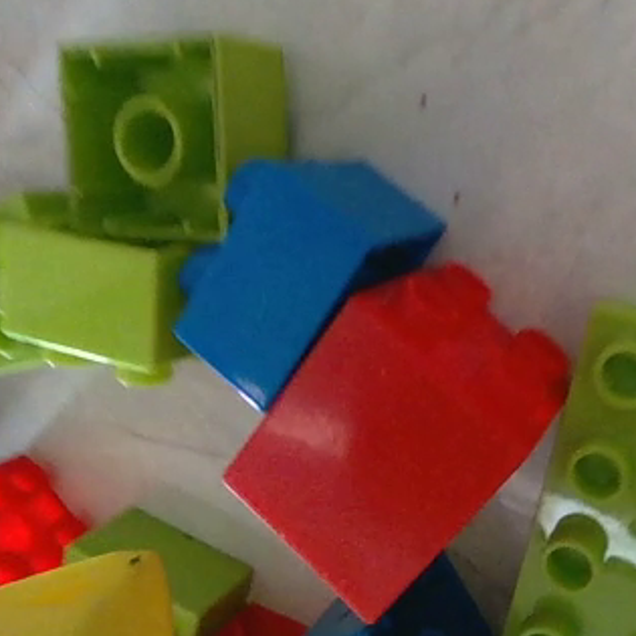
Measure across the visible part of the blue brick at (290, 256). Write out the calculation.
Real span ~ 4.1 cm
Edges: (195, 352), (377, 171)
Span in the image = sqrt((377 - 195)**2 + (352 - 171)**2) = 257 px
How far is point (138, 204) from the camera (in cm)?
13.3
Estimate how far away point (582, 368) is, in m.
0.120
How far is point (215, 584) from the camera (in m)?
0.154
